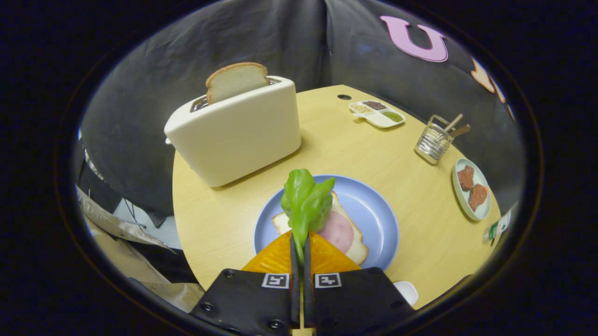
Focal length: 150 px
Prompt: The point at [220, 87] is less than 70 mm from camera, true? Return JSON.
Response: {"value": false}

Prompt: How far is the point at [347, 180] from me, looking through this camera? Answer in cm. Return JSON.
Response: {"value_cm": 23}

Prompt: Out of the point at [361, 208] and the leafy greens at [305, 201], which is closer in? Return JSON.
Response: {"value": "leafy greens at [305, 201]"}

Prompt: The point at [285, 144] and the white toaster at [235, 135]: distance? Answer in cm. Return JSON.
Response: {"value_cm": 10}

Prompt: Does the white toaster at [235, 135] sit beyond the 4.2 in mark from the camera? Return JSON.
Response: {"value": true}

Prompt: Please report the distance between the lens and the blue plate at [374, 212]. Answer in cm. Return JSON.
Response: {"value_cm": 21}

